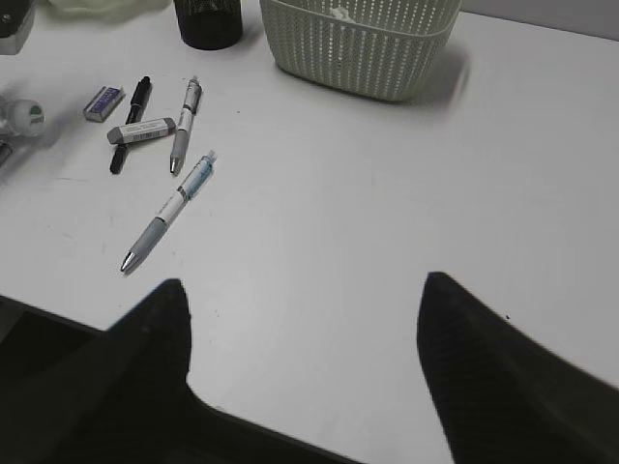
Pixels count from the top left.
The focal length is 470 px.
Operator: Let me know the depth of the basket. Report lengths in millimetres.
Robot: 462
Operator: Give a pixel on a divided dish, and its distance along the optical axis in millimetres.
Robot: Divided dish not found
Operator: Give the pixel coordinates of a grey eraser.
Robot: (141, 130)
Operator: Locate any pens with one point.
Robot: (166, 215)
